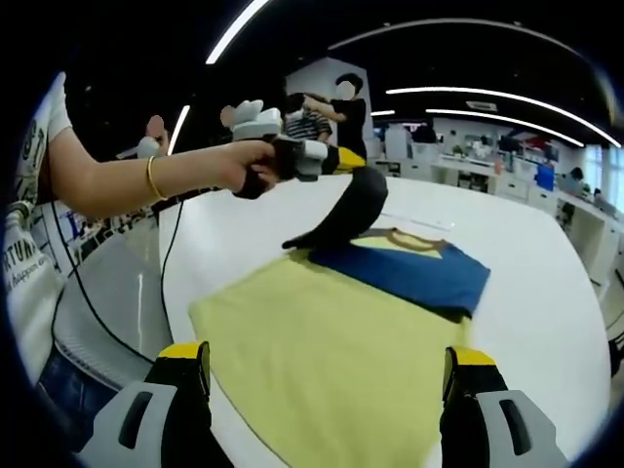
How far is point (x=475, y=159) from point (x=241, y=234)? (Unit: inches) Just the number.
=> 231.4
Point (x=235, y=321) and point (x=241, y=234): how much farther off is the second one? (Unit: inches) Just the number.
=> 11.3
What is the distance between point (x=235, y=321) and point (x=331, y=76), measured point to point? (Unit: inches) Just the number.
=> 129.8
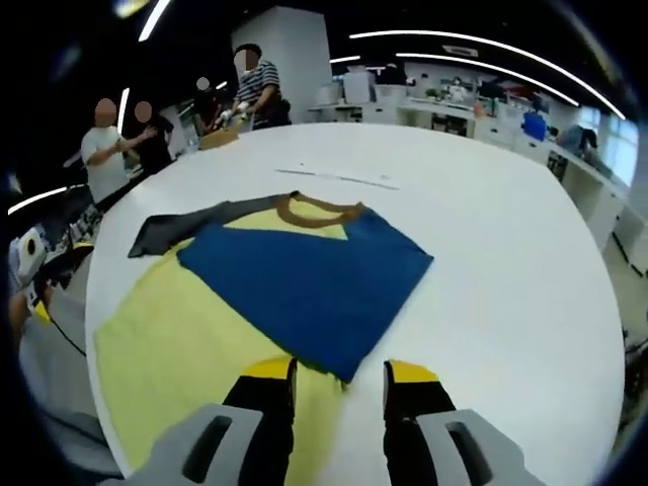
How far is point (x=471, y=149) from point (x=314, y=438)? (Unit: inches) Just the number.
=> 29.5
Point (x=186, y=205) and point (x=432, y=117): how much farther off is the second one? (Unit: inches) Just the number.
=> 118.7
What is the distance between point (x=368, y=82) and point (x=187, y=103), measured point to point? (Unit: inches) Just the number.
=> 190.8
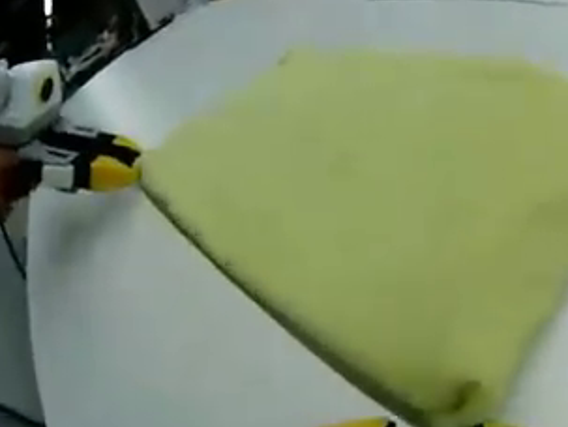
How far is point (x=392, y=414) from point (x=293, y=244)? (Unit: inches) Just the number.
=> 3.9
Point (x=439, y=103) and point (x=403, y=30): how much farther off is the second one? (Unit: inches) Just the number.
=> 5.1
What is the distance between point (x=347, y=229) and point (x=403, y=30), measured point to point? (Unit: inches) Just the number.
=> 10.5
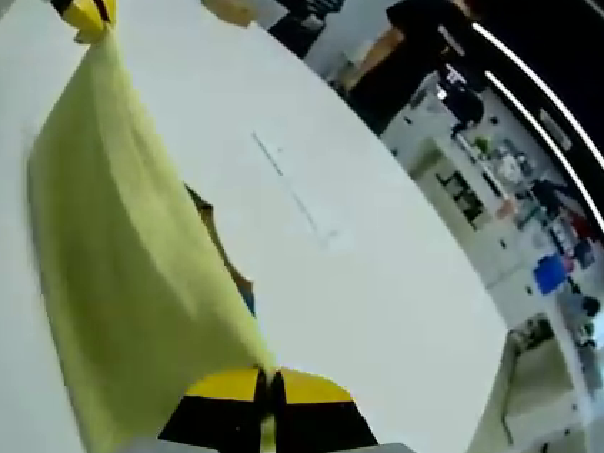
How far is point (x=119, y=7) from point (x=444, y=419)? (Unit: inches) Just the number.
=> 52.8
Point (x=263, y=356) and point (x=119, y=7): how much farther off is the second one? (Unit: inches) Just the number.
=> 21.0
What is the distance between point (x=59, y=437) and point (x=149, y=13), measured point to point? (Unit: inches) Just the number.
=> 43.7
